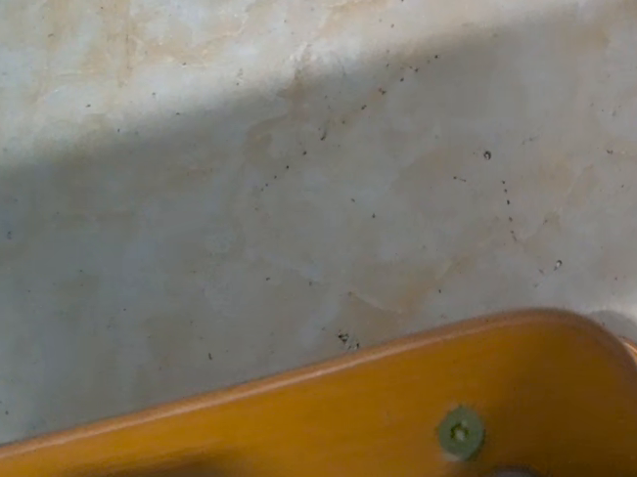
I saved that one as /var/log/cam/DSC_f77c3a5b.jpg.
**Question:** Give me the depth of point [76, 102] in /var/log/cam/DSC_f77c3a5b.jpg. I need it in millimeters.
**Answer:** Roughly 354 millimeters from the viewpoint.

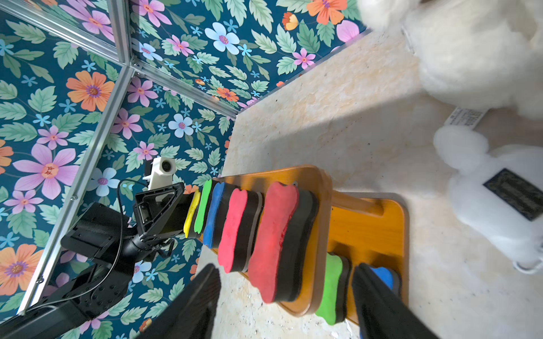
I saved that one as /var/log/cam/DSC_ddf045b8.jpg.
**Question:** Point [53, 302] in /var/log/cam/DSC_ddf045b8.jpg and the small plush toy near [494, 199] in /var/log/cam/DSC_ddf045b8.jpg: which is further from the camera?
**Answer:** Point [53, 302] in /var/log/cam/DSC_ddf045b8.jpg is the farther one.

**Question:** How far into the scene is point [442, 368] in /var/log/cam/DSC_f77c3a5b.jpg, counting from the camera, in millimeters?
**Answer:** Somewhere near 109 millimeters.

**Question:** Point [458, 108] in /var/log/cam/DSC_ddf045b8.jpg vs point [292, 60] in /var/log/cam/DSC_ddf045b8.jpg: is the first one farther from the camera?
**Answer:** No.

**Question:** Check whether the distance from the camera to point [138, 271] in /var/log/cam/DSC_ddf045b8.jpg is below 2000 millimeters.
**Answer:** Yes.

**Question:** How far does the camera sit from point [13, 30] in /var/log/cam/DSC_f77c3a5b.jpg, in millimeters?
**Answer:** About 378 millimeters.

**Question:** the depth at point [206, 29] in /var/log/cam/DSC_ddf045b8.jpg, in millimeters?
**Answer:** 475 millimeters or so.

